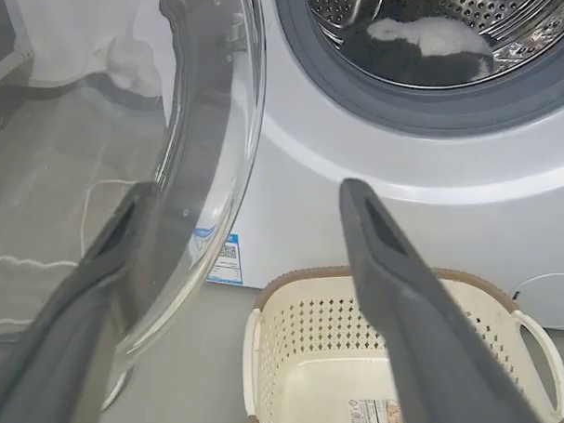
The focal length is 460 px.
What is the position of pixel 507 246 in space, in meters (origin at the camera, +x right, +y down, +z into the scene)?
(0.268, 0.042, 0.563)

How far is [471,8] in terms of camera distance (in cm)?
66.3

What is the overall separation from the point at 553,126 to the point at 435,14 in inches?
13.00

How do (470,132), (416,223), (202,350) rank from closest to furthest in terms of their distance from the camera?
(470,132), (416,223), (202,350)

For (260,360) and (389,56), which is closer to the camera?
(260,360)

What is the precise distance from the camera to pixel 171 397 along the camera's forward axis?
61.8cm

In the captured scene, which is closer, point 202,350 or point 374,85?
point 374,85

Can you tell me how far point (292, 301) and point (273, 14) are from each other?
342 millimetres

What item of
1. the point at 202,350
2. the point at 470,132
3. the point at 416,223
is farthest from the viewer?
the point at 202,350

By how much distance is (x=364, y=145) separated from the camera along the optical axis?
521mm

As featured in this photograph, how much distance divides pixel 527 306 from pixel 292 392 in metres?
0.330

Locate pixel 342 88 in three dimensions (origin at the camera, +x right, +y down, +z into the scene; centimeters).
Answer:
(6.3, -13.1, 48.0)

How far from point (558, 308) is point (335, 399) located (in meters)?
0.315

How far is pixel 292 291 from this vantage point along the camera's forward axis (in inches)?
22.51

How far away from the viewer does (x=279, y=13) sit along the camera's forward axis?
16.94 inches

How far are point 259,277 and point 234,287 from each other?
0.254 ft

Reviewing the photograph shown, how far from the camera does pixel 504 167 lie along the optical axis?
507 millimetres

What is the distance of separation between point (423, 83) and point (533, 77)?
12.9 cm

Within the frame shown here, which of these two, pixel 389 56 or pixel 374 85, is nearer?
pixel 374 85

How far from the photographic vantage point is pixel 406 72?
0.573m

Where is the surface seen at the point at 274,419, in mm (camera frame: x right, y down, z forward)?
(-11, 252, 578)

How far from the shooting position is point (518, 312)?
52.1 centimetres

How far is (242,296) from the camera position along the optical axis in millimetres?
736
